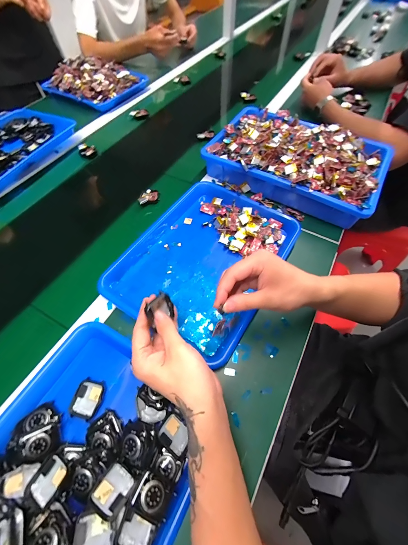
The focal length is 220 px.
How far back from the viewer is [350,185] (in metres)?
0.44

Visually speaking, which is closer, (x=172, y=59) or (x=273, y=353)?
(x=273, y=353)

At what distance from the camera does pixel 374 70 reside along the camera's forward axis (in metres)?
0.69

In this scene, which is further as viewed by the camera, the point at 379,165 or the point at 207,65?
the point at 207,65

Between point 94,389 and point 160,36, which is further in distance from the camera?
point 160,36

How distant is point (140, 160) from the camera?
818mm

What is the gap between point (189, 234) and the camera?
0.46 m

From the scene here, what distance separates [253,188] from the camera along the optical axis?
506mm

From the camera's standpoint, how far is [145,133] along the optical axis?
74.7cm

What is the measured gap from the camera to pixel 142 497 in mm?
240

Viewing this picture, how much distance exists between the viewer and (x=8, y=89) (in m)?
0.91

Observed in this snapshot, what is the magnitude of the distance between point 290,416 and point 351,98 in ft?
2.90

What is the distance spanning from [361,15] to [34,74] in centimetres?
154.6

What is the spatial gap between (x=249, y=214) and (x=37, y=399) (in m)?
0.46

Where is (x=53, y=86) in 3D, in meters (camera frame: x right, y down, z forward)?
(-0.495, -0.609, 0.740)

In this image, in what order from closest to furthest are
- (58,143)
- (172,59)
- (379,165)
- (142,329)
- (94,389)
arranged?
1. (142,329)
2. (94,389)
3. (379,165)
4. (58,143)
5. (172,59)

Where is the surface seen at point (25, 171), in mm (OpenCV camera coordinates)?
(-442, -250, 558)

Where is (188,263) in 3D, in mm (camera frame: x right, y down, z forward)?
(-29, -16, 422)

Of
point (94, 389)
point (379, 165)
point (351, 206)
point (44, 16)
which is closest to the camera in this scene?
point (94, 389)

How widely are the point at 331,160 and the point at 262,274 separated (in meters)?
0.33

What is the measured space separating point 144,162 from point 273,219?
59.4 cm

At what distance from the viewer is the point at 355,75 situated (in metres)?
0.69

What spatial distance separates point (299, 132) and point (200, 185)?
262mm
